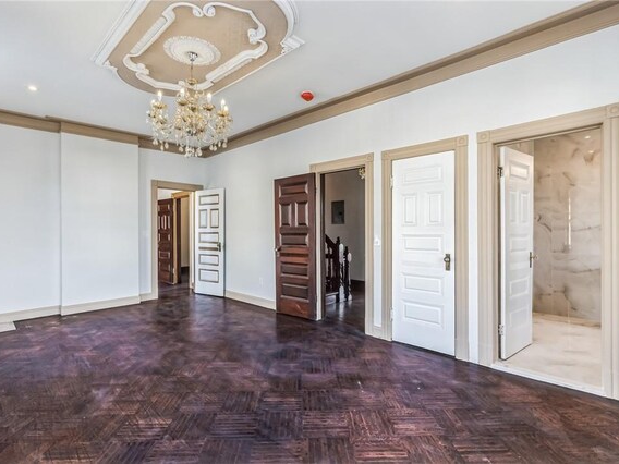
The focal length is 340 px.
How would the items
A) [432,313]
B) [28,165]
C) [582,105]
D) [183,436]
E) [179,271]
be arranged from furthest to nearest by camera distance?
[179,271] → [28,165] → [432,313] → [582,105] → [183,436]

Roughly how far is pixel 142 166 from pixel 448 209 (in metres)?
5.47

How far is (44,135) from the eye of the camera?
5.22m

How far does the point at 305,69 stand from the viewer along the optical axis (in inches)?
141

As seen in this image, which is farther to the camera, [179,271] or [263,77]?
[179,271]

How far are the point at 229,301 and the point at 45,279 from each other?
114 inches

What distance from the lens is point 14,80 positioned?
380cm

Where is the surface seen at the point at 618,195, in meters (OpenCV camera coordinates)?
(2.31, -0.27, 2.60)

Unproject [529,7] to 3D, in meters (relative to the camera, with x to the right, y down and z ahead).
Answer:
(1.66, -1.70, 2.61)

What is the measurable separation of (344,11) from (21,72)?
3523mm

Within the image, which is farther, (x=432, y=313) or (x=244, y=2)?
(x=432, y=313)

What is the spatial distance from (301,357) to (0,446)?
2.35 meters

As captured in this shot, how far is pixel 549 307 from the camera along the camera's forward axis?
5.37 m

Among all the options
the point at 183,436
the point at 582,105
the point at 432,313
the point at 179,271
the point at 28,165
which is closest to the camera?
the point at 183,436

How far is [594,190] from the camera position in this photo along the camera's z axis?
5041mm

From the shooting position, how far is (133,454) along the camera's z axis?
6.60 feet

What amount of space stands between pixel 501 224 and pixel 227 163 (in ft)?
16.2

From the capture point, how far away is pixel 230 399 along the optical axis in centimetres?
267

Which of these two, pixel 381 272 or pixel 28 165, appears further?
pixel 28 165

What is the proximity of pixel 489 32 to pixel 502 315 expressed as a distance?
2.58 metres

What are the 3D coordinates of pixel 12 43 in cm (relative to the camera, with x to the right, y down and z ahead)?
(-270, -172, 304)

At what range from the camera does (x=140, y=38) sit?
2928 mm

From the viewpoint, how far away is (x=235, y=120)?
5295 millimetres
